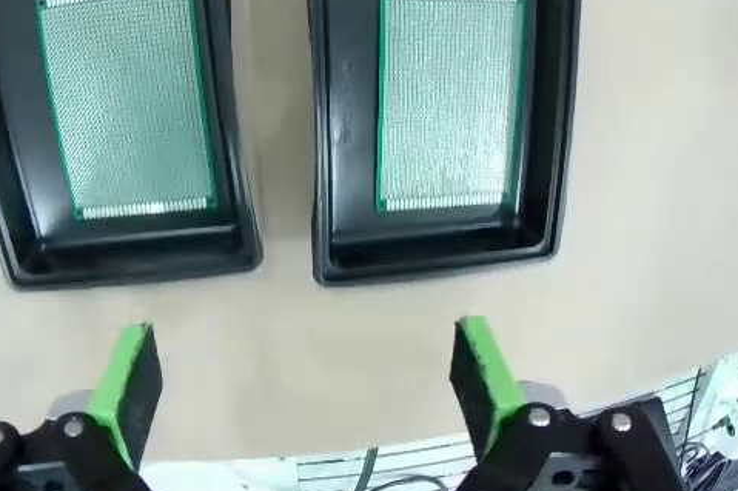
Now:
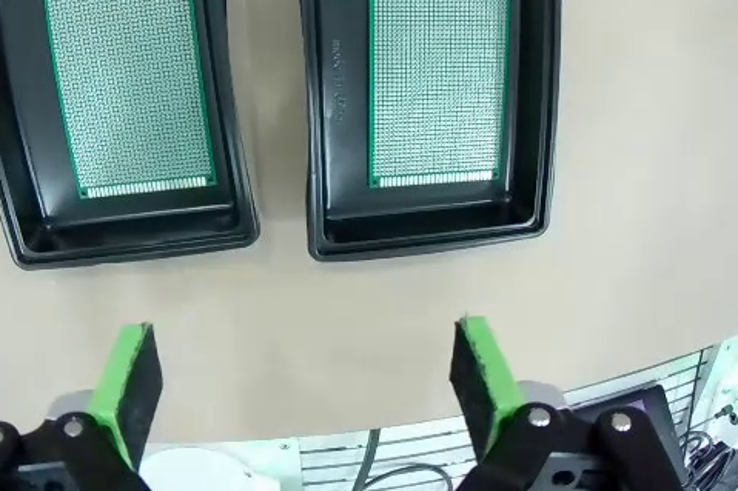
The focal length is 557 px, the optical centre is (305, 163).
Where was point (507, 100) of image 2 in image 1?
[520, 122]
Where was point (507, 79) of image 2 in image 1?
[521, 100]
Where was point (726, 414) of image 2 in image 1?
[723, 426]
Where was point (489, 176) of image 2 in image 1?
[498, 198]
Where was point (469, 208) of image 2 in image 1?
[477, 231]
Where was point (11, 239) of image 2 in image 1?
[3, 257]
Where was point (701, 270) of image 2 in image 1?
[706, 289]
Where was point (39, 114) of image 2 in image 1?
[32, 131]
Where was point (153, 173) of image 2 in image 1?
[151, 193]
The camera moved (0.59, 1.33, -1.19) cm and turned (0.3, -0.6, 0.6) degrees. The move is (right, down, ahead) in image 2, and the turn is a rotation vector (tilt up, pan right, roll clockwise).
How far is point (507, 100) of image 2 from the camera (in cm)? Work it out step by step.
Same point in image 1: (520, 122)
Lens distortion: too large to triangulate
Estimated depth ≈ 30.6 cm
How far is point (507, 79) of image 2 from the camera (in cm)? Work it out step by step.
Same point in image 1: (521, 100)
Lens distortion: too large to triangulate
Estimated depth ≈ 30.1 cm
